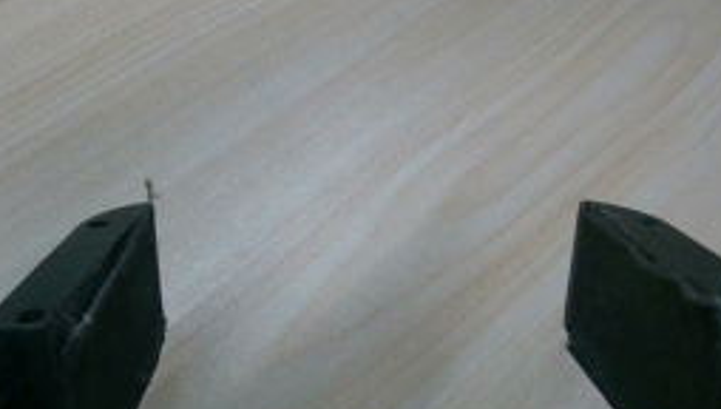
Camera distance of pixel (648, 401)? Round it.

About 8 cm.

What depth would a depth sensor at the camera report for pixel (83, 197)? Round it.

12 cm, roughly.

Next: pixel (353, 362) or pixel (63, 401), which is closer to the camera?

Pixel (63, 401) is nearer.

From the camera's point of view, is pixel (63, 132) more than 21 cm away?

no

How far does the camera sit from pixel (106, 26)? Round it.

I'd say 15 cm.

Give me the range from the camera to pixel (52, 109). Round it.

Roughly 13 cm from the viewpoint.

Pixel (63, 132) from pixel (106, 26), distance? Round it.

About 3 cm, straight-line.

